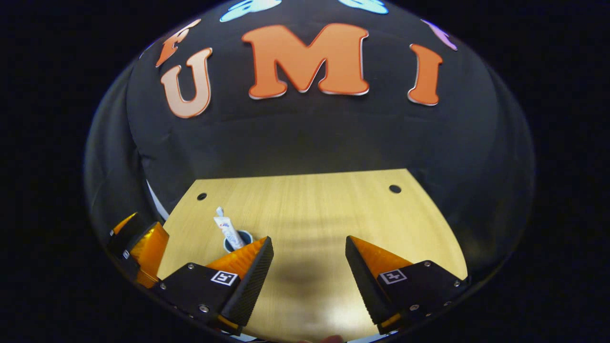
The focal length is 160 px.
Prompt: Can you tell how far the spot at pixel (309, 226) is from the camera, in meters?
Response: Somewhere near 0.446 m.

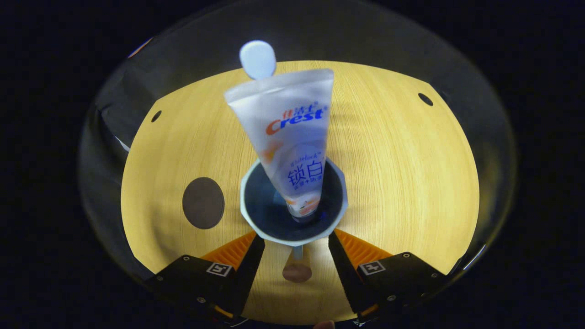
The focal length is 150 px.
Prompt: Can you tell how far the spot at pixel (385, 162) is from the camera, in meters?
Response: Somewhere near 0.197 m.

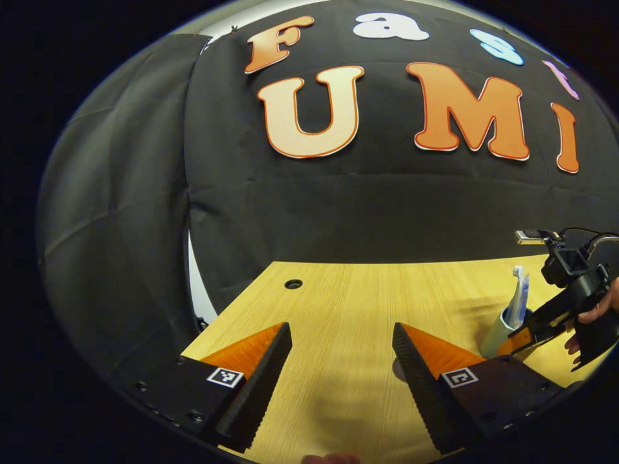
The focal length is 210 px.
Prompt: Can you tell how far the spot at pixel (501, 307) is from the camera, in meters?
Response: Somewhere near 0.293 m.

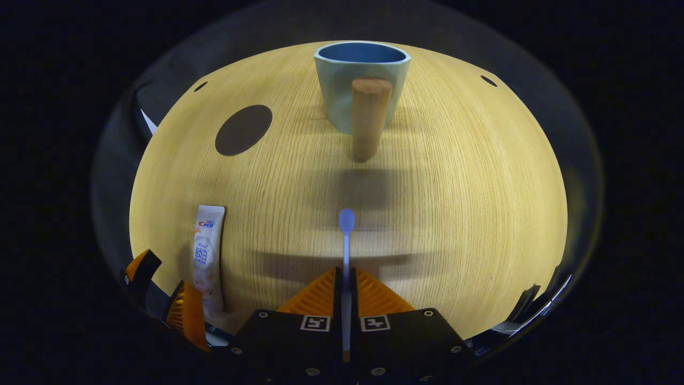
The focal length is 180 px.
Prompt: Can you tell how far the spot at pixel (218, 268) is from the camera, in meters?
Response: Somewhere near 0.136 m.

